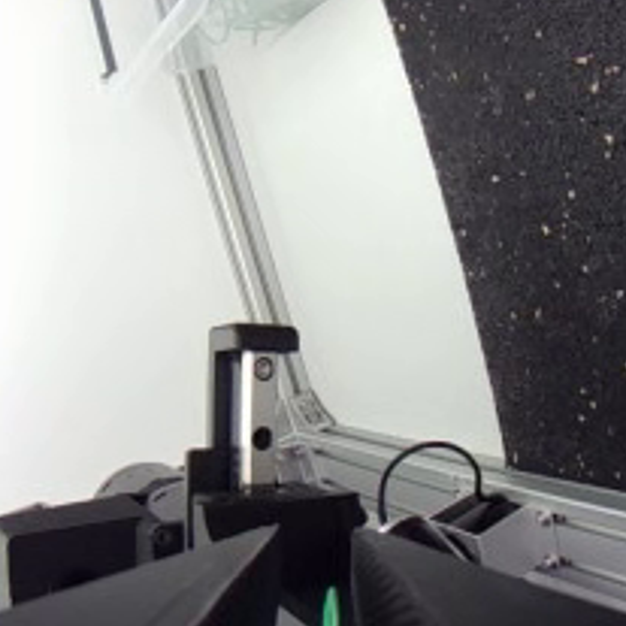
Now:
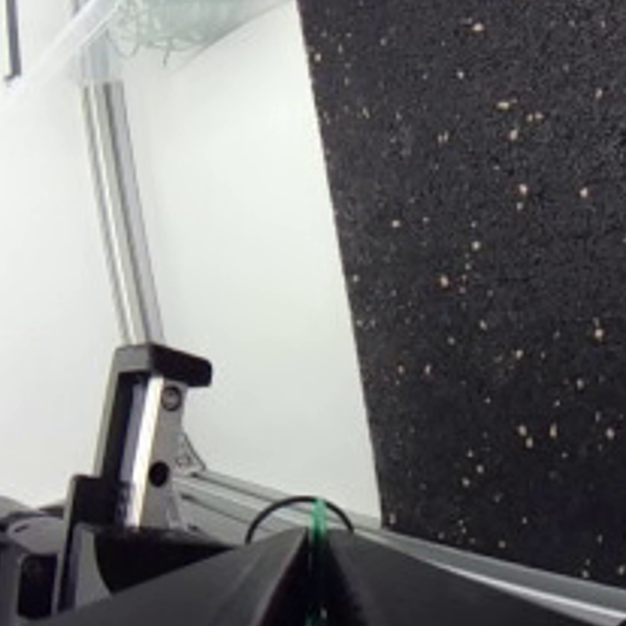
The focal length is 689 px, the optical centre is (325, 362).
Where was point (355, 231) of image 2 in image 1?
[458, 188]
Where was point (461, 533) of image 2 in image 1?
[579, 467]
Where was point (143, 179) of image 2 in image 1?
[249, 154]
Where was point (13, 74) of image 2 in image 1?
[109, 71]
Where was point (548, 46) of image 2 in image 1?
[616, 2]
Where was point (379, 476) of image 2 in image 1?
[500, 417]
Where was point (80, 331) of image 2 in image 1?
[200, 303]
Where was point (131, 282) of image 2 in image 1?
[248, 253]
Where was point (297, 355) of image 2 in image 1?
[415, 308]
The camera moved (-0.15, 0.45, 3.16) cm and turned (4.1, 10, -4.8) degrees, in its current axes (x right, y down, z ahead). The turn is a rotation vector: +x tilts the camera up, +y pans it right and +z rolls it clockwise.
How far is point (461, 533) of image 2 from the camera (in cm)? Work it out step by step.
Same point in image 1: (579, 467)
Lens distortion: too large to triangulate
Depth ≈ 47.3 cm
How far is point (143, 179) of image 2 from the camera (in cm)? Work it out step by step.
Same point in image 1: (249, 154)
Lens distortion: too large to triangulate
Depth ≈ 74.7 cm
